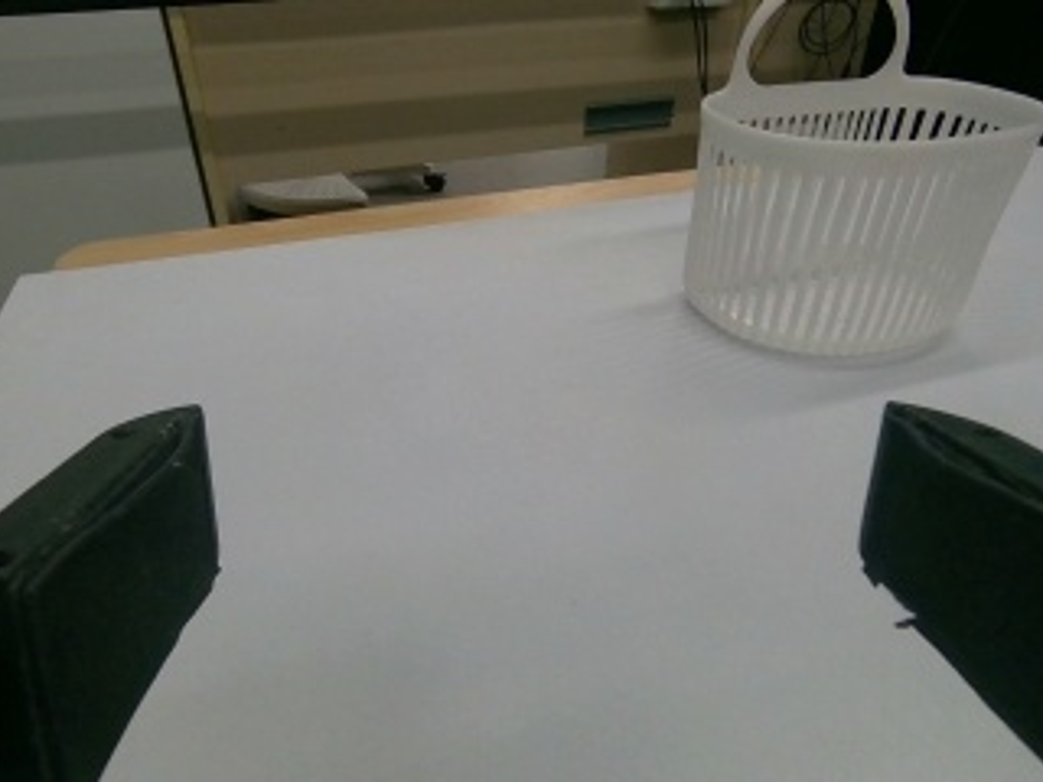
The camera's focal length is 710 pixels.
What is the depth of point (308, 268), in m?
0.392
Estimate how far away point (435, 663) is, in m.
0.189
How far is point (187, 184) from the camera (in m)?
1.324
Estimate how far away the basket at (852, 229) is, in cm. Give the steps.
True size ≈ 12.9 cm
Edges: (701, 113), (986, 248)
Size in pixels = sqrt((986 - 701)^2 + (248 - 113)^2) = 315 px
Depth = focal length * true size / size in pixels = 710 * 12.9 / 315 = 29.1 cm
